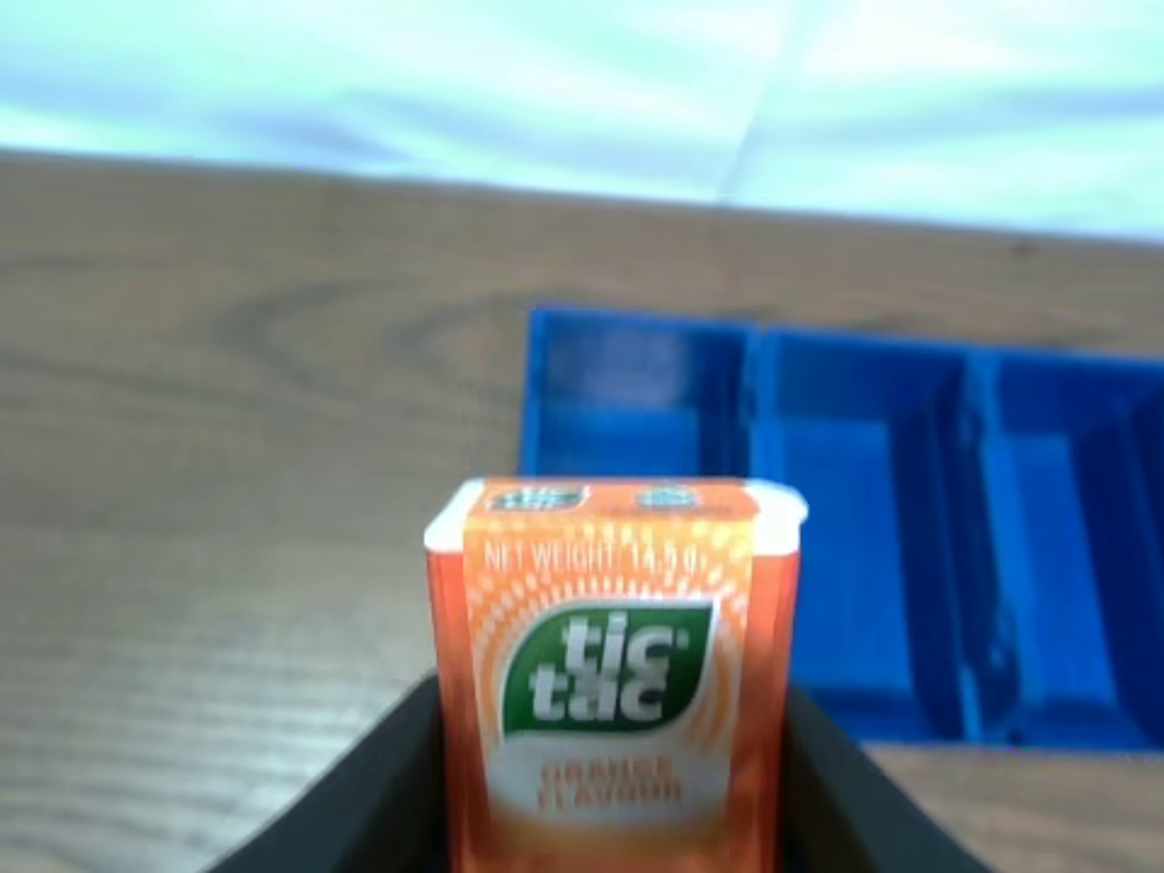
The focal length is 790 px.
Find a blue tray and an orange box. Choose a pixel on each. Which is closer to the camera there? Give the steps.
Blue tray: at (1026, 617), depth ~ 30.2 cm
Orange box: at (609, 580), depth ~ 7.7 cm
Depths: 7.7 < 30.2
Answer: orange box
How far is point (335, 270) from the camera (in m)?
0.418
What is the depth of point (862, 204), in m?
0.444
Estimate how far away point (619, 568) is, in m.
0.077
